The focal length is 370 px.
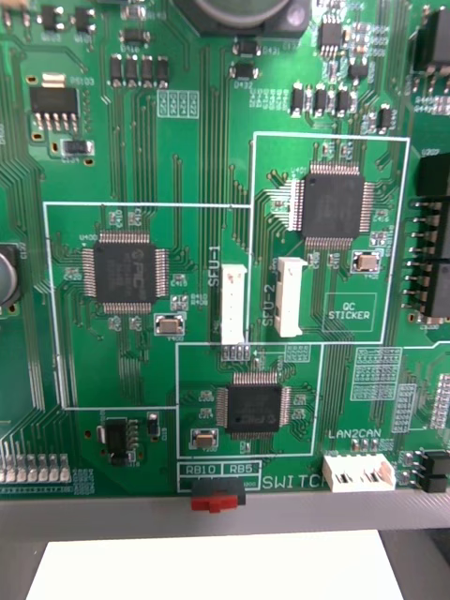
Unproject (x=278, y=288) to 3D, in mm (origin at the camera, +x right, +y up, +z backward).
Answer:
(10, 2, -62)

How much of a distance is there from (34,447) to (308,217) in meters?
0.065

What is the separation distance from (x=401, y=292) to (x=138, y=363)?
0.158 ft

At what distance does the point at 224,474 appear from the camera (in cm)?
7.2

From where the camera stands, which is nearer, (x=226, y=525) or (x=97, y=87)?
(x=97, y=87)

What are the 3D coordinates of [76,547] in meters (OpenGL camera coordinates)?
(-0.098, -0.169, -0.249)

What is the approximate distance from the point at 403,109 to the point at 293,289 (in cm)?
3.3

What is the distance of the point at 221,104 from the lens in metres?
0.055

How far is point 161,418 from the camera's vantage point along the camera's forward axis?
0.068 meters

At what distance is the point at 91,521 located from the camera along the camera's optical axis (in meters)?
0.074

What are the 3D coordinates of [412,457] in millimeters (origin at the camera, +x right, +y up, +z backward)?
(39, -32, -74)

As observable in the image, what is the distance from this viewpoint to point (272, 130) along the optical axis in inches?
2.23

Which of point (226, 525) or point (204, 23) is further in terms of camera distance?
point (226, 525)

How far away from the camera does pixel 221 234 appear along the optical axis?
60 millimetres

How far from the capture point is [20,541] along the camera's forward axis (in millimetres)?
75

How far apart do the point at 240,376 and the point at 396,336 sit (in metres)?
0.029

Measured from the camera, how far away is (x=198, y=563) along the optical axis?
0.253 meters

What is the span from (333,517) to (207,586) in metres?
0.231

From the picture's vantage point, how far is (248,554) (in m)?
0.251

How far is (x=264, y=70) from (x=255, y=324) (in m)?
0.040
